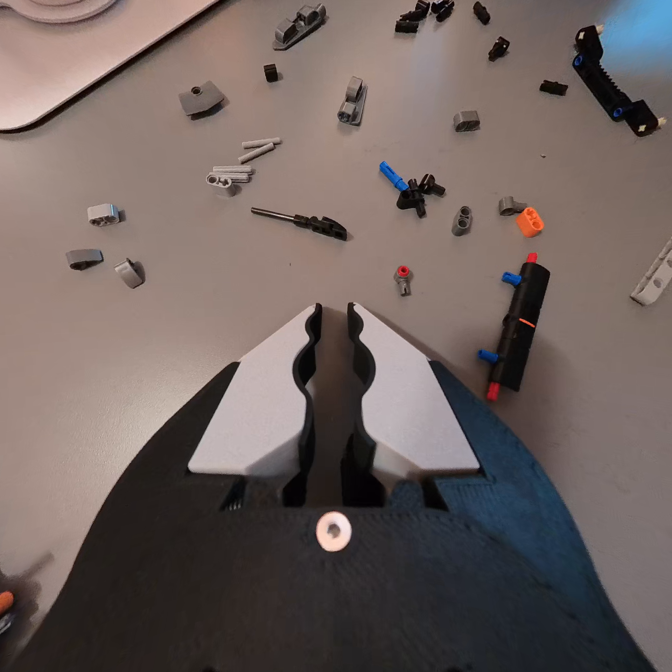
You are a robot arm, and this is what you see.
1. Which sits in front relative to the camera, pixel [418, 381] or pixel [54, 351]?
pixel [418, 381]
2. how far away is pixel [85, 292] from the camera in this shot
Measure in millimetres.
156
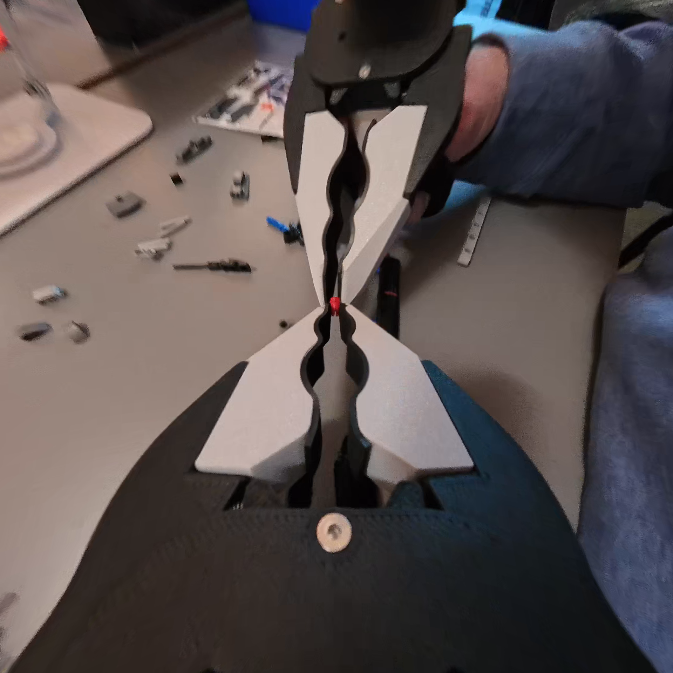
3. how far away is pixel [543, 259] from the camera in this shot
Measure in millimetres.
234
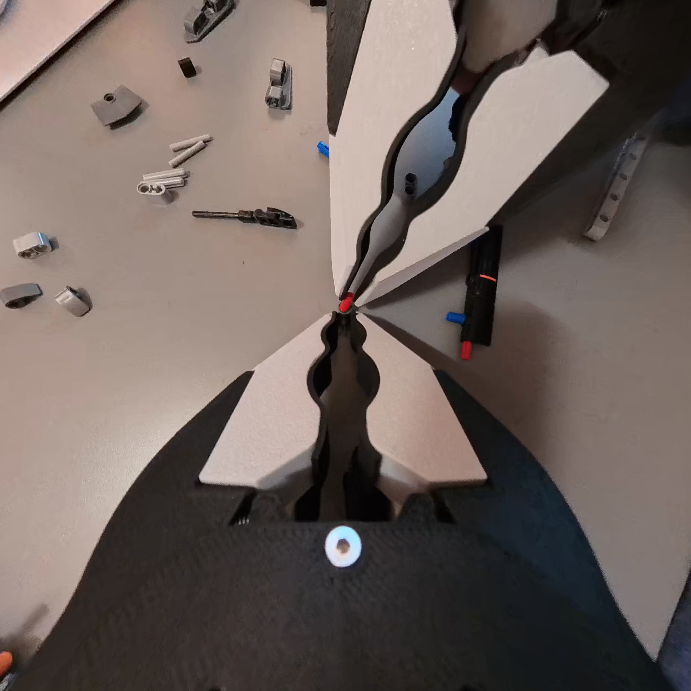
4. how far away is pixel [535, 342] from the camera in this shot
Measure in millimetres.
154
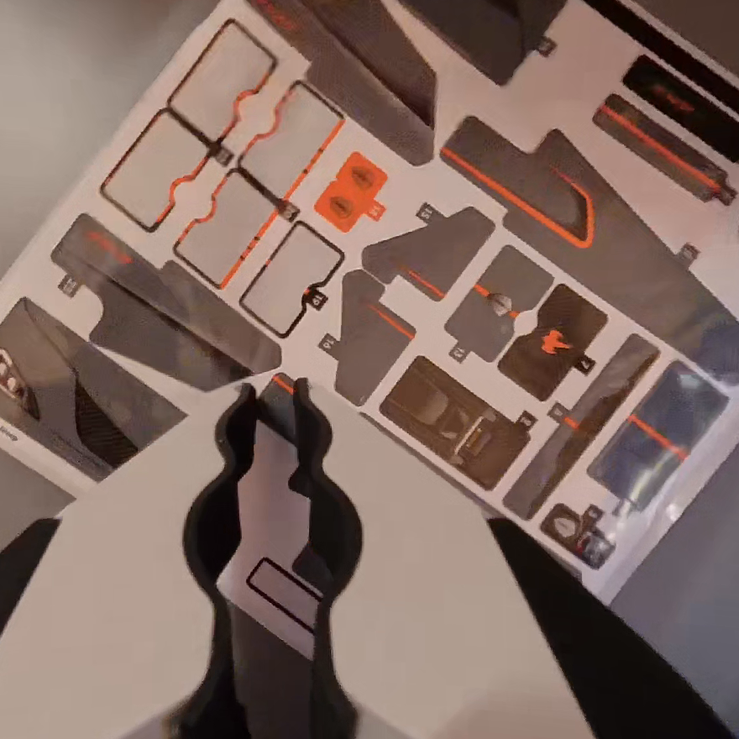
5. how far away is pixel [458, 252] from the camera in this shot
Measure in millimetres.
162
